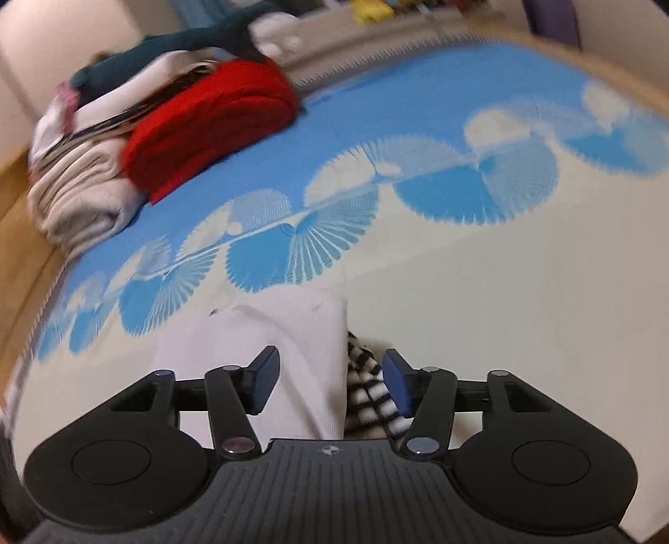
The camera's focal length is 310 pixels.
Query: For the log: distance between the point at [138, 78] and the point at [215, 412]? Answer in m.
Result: 1.134 metres.
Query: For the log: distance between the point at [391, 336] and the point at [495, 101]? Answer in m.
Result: 0.580 metres.
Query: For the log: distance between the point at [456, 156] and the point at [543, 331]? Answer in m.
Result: 0.333 metres.
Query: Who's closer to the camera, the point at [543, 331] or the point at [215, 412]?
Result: The point at [215, 412].
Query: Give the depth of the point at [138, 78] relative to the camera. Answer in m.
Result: 0.731 metres.
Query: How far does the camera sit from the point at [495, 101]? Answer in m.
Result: 0.534 metres.
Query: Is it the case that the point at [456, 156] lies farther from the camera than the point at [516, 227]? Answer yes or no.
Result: Yes.
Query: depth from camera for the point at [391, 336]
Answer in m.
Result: 0.313 metres.
